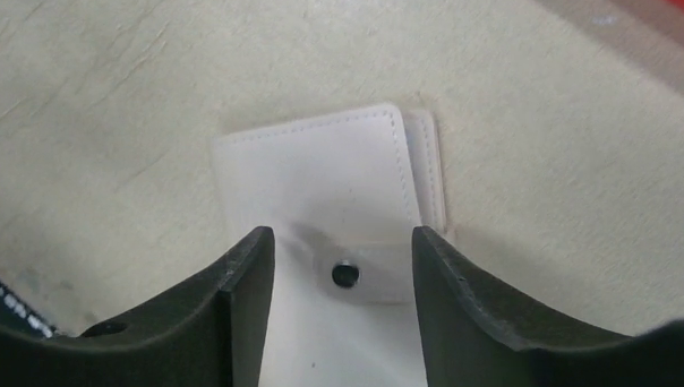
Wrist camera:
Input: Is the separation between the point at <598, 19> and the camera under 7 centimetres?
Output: no
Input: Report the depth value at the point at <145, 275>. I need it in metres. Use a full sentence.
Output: The camera sees the point at <145, 275> at a depth of 0.209 metres.
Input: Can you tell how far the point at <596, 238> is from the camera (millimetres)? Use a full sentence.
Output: The z-distance from the camera to the point at <596, 238> is 163 millimetres.
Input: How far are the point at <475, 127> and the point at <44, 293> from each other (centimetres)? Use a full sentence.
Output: The 3D distance between the point at <475, 127> and the point at <44, 293> comes to 20.2 centimetres.
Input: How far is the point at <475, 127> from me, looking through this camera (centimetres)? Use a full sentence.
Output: From where the picture was taken, the point at <475, 127> is about 16.4 centimetres away.
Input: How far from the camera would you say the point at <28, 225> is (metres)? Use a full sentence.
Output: From the lens, the point at <28, 225> is about 0.219 metres away.
